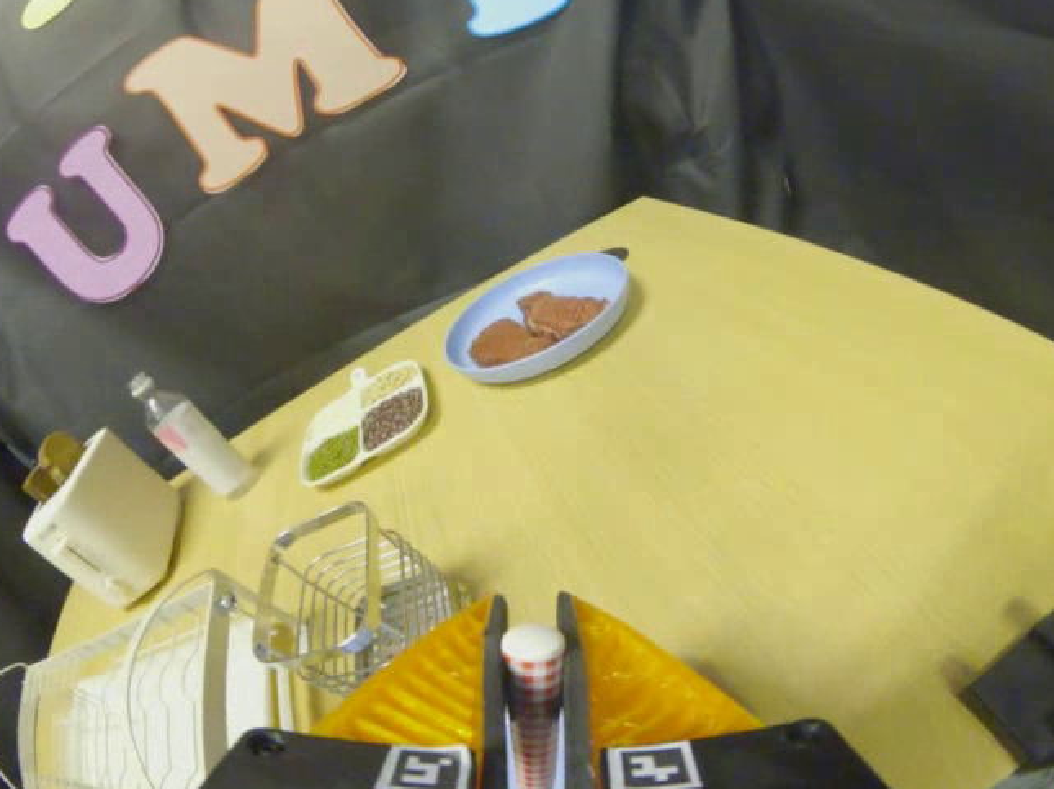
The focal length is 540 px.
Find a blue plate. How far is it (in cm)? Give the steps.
Pixel: (579, 273)
Edges: (450, 364), (628, 274)
Apparent size = √((628 - 450)² + (364 - 274)²) = 199 px
True size ≈ 20.8 cm
Depth = focal length · true size / apparent size = 540 · 20.8 / 199 = 56.4 cm
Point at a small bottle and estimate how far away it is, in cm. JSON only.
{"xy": [178, 425], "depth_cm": 52.3}
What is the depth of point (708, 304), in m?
0.436
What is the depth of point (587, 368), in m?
0.443
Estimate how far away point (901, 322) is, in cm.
31.1
